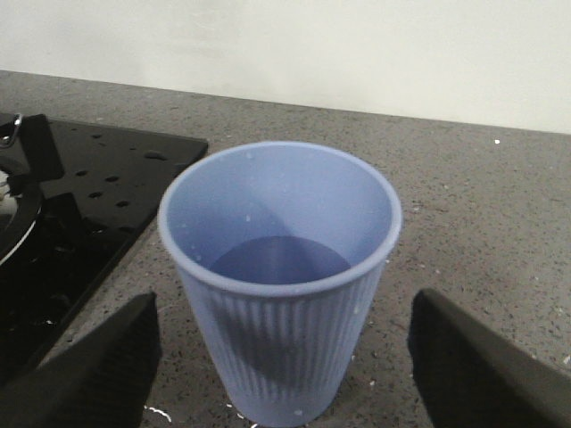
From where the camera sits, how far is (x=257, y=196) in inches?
7.54

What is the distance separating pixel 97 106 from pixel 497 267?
15.34 inches

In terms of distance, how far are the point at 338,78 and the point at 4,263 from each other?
31.7cm

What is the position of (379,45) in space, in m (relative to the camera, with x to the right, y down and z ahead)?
(0.083, -0.147, 0.404)

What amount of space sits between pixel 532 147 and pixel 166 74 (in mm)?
367

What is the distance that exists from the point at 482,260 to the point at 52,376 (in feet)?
0.87

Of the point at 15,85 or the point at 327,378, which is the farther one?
the point at 15,85

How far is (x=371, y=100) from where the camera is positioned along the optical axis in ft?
1.43

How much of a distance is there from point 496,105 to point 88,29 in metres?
0.42

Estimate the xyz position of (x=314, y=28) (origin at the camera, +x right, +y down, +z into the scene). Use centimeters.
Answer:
(2.3, -16.3, 40.8)

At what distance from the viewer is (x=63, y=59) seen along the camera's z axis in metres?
0.49

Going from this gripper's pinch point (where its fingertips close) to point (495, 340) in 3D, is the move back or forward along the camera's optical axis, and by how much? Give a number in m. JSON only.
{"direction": "back", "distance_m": 0.029}

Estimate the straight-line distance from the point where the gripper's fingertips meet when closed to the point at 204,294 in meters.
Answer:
0.03

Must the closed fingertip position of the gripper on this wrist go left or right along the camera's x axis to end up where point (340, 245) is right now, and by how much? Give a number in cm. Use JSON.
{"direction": "right", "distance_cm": 2.1}

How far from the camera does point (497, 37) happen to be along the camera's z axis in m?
0.38

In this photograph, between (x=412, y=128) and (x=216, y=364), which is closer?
(x=216, y=364)

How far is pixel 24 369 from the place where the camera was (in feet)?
0.70

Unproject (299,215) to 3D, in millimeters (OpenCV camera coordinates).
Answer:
(5, 5, 196)

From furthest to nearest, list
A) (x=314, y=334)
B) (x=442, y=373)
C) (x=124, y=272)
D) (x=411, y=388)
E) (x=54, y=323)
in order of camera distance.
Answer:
1. (x=124, y=272)
2. (x=54, y=323)
3. (x=411, y=388)
4. (x=314, y=334)
5. (x=442, y=373)

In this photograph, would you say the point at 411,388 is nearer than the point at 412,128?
Yes

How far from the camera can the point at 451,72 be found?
0.40m

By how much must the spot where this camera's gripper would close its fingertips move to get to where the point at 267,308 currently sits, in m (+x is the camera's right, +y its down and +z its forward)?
(-0.007, -0.001, 0.010)

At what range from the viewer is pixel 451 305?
10.5 centimetres

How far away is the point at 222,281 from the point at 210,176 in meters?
0.06

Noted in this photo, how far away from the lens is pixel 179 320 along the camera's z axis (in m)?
0.24

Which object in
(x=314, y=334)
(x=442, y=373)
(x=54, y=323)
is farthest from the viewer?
(x=54, y=323)

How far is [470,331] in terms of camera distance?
9.1 cm
